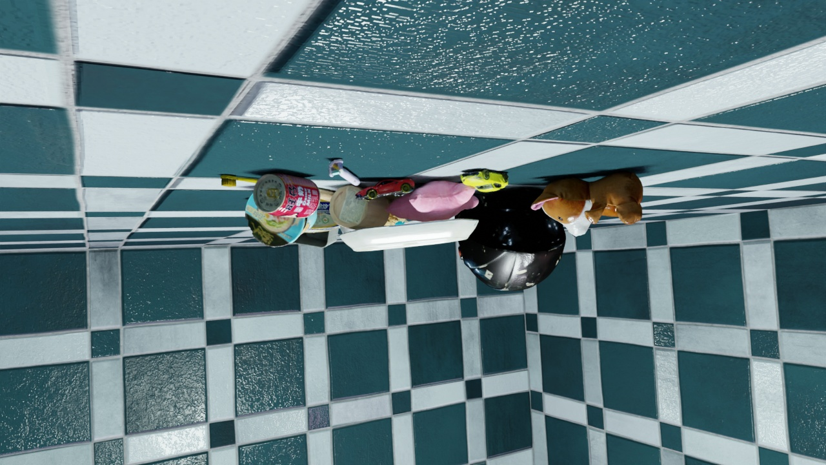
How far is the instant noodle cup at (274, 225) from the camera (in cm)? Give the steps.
Opposite edges: (246, 204), (314, 222)
Actual span: about 13.0 cm
Span in pixels = sqrt((314 - 246)^2 + (222 - 204)^2) = 70 px
Focal length: about 590 px
Depth = focal length * actual span / span in pixels = 590 * 13.0 / 70 = 109.6 cm
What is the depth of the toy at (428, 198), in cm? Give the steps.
Opposite edges: (388, 207), (478, 199)
Actual span: about 16.8 cm
Span in pixels = sqrt((478 - 388)^2 + (207 - 199)^2) = 90 px
Depth = focal length * actual span / span in pixels = 590 * 16.8 / 90 = 110.1 cm
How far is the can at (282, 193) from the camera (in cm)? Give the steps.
Opposite edges: (253, 192), (319, 199)
Actual span: about 10.5 cm
Span in pixels = sqrt((319 - 253)^2 + (199 - 192)^2) = 66 px
Depth = focal length * actual span / span in pixels = 590 * 10.5 / 66 = 93.9 cm
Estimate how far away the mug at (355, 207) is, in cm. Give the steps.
Opposite edges: (329, 202), (390, 202)
Actual span: about 11.5 cm
Span in pixels = 390 - 329 = 61 px
Depth = focal length * actual span / span in pixels = 590 * 11.5 / 61 = 111.2 cm
